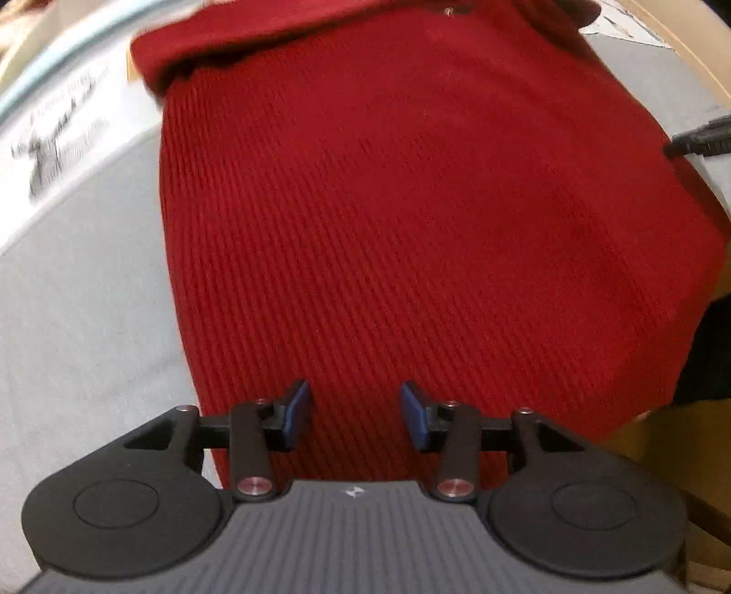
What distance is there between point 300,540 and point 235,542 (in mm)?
11

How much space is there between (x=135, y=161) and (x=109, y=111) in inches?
6.02

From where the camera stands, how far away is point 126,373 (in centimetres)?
22.7

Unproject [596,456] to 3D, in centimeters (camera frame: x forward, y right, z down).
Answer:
(6.1, 5.8, 3.6)

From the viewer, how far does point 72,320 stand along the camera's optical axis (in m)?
0.238

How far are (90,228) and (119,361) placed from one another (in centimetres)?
15.3

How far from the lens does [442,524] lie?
50 mm

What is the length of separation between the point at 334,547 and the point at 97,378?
287 millimetres

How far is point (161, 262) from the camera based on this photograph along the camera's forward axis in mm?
253

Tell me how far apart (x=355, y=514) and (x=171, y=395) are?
0.224 metres

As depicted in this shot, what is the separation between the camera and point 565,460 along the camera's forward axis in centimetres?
6.3

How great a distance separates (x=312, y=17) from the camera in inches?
9.69

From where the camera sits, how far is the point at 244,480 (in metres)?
0.061

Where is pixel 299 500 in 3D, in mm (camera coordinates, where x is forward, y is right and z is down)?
(57, -11, 37)

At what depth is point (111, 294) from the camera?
0.807 ft

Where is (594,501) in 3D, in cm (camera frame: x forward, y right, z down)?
(4.7, 4.7, 3.9)

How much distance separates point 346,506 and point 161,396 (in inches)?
8.93

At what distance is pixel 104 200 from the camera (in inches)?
10.73
